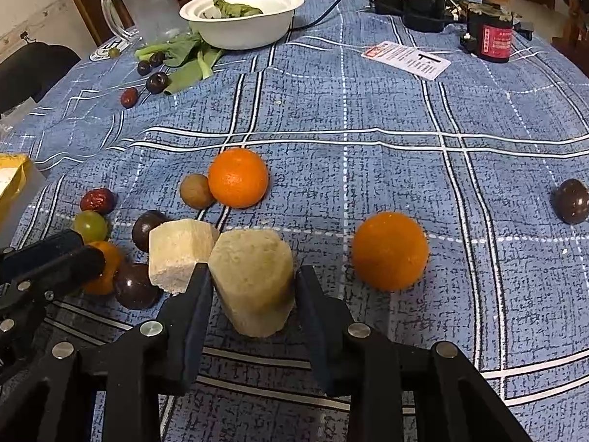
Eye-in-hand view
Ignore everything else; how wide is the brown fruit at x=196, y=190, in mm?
Approximately 20 mm
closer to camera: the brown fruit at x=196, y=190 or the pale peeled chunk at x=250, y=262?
The pale peeled chunk
